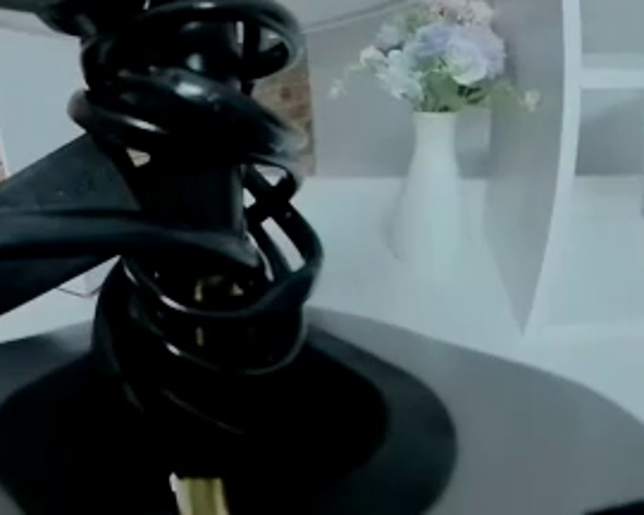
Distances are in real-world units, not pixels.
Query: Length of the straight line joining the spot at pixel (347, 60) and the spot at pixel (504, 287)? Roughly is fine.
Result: 70 cm
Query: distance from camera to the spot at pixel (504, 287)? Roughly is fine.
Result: Roughly 44 cm from the viewpoint.
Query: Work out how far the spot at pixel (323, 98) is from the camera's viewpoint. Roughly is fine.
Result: Somewhere near 99 cm.
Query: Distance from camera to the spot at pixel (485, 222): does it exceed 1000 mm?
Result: No.
